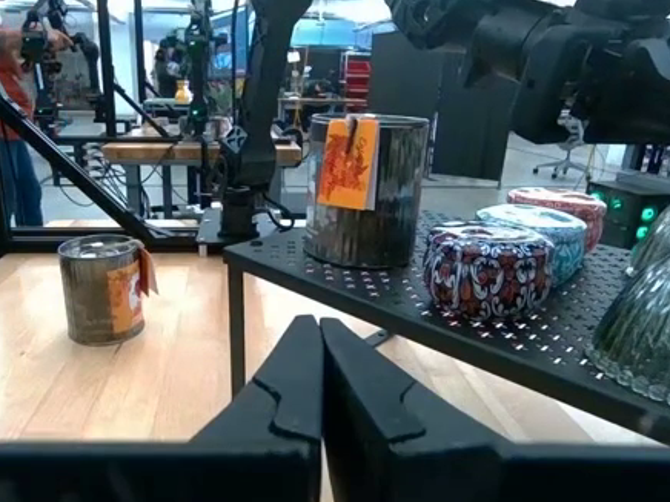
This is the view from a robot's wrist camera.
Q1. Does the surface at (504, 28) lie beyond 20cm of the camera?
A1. Yep

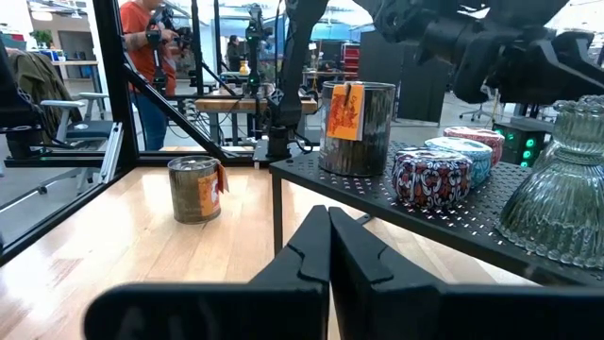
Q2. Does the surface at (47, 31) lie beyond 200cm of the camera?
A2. Yep

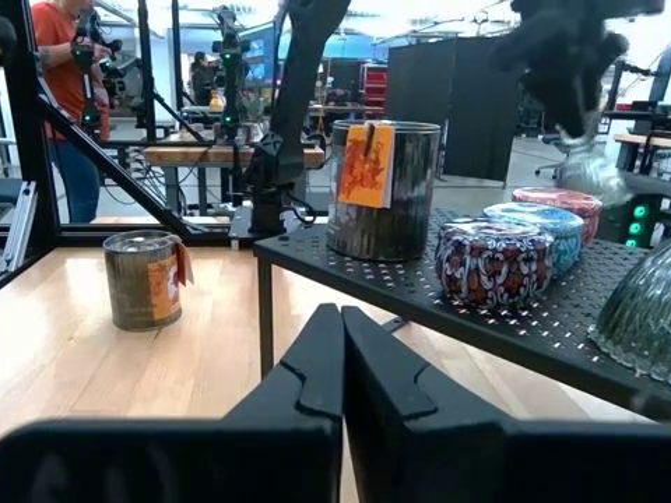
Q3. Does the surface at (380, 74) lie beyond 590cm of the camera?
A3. Nope

